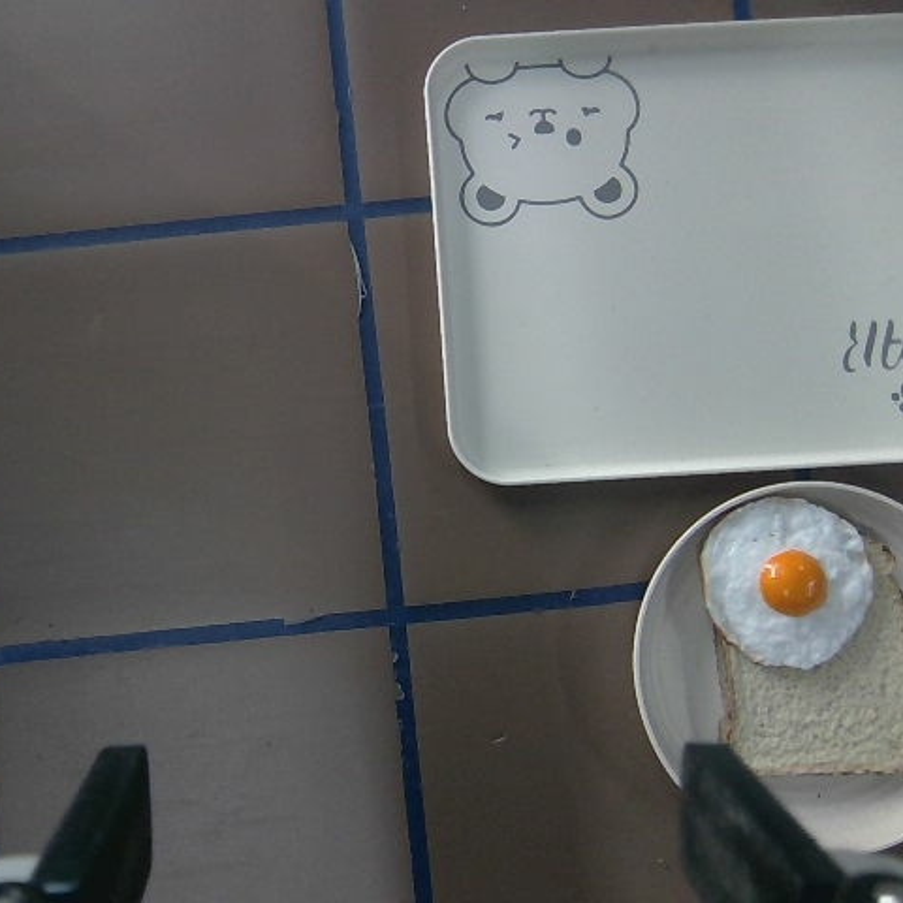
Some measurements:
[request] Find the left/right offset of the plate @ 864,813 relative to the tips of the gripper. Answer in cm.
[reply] right by 27.2 cm
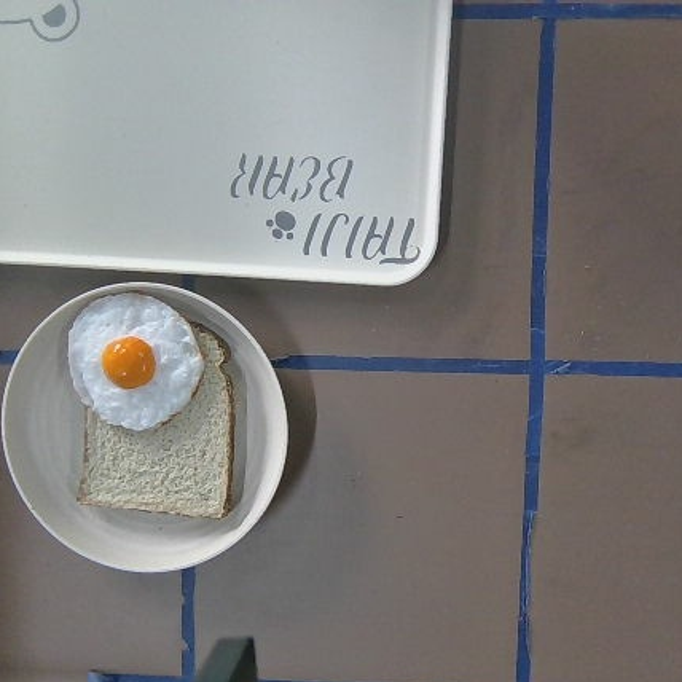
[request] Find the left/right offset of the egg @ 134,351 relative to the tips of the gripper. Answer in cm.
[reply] left by 20.3 cm
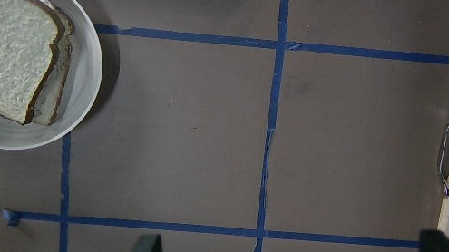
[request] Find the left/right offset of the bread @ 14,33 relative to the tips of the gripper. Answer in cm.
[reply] left by 26.9 cm
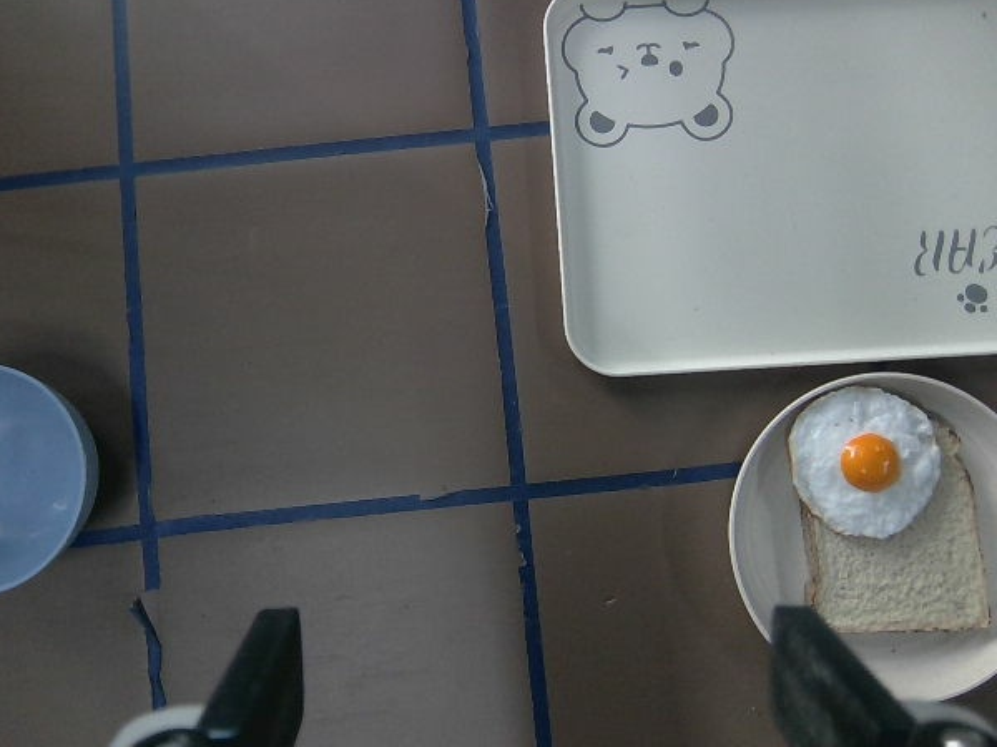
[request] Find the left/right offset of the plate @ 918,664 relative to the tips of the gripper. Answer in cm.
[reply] right by 26.4 cm
